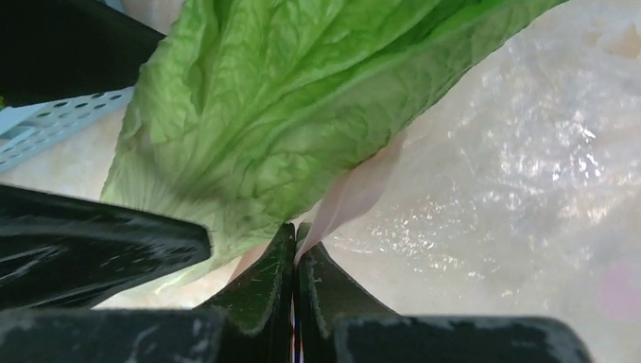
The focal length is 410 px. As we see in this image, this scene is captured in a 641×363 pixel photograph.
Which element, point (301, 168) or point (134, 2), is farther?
point (134, 2)

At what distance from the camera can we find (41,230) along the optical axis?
3.34 inches

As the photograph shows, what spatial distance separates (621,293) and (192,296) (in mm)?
257

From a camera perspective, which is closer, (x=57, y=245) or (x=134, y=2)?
(x=57, y=245)

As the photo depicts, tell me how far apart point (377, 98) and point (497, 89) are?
13.0 cm

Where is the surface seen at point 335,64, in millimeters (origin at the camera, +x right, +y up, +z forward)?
(4, 33, 117)

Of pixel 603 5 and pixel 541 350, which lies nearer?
pixel 541 350

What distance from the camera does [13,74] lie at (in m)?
0.152

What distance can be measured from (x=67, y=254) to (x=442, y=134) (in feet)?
0.638

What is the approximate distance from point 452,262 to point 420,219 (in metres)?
0.030

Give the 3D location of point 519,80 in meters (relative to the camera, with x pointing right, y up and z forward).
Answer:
(0.106, 0.054, 0.220)

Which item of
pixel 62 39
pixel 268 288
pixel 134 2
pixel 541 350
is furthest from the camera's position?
pixel 134 2

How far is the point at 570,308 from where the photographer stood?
8.77 inches

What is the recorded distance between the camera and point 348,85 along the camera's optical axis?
0.119 metres

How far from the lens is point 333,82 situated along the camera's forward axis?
12.0 cm

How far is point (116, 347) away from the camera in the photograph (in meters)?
0.032

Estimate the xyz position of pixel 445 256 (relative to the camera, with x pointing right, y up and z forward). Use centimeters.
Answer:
(7.2, -4.3, 23.8)

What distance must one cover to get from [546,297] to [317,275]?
18.4 cm

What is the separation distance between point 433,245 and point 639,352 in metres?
0.114

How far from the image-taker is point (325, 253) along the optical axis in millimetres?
113

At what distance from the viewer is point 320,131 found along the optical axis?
125mm

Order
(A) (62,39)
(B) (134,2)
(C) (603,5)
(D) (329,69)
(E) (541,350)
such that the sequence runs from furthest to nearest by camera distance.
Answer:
(B) (134,2), (C) (603,5), (A) (62,39), (D) (329,69), (E) (541,350)

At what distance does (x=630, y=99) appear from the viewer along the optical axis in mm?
207
